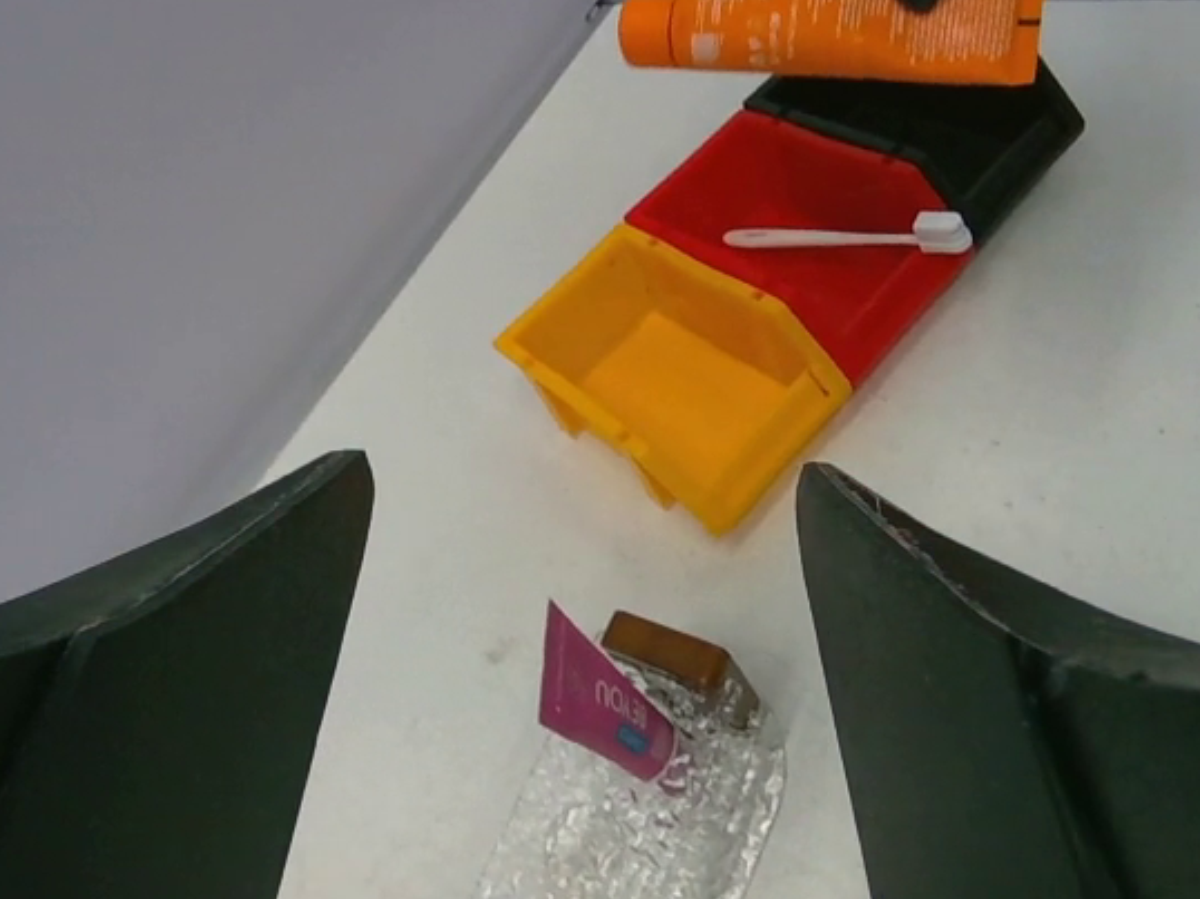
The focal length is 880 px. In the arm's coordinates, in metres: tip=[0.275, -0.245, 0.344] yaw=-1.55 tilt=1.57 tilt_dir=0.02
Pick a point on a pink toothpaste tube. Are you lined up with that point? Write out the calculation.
Pink toothpaste tube: at (596, 708)
Spot straight below the gripper: (834, 861)
Offset right in the image ≈ -0.069 m
Offset up in the image ≈ 0.034 m
Image right, in the arm's axes = (cos(yaw), sin(yaw)) = (cos(-1.55), sin(-1.55)) = (0.021, -1.000)
Image up, in the arm's axes = (-sin(yaw), cos(yaw)) = (1.000, 0.021)
Move = offset right × image right + offset up × image up = -0.069 × (0.021, -1.000) + 0.034 × (1.000, 0.021) = (0.033, 0.070) m
New position = tip + move = (0.275, -0.245) + (0.033, 0.070) = (0.308, -0.175) m
Distance to move = √(0.033² + 0.070²) = 0.077 m
Lined up (within 0.02 m)? 0.077 ≥ 0.02, so no
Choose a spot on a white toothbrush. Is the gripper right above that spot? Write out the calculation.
White toothbrush: at (937, 233)
Spot straight below the gripper: (834, 861)
Offset right in the image ≈ 0.112 m
Offset up in the image ≈ 0.303 m
Image right, in the arm's axes = (cos(yaw), sin(yaw)) = (cos(-1.55), sin(-1.55)) = (0.021, -1.000)
Image up, in the arm's axes = (-sin(yaw), cos(yaw)) = (1.000, 0.021)
Move = offset right × image right + offset up × image up = 0.112 × (0.021, -1.000) + 0.303 × (1.000, 0.021) = (0.305, -0.106) m
New position = tip + move = (0.275, -0.245) + (0.305, -0.106) = (0.580, -0.351) m
Distance to move = √(0.305² + (-0.106)²) = 0.323 m
Lined up (within 0.02 m)? 0.323 ≥ 0.02, so no
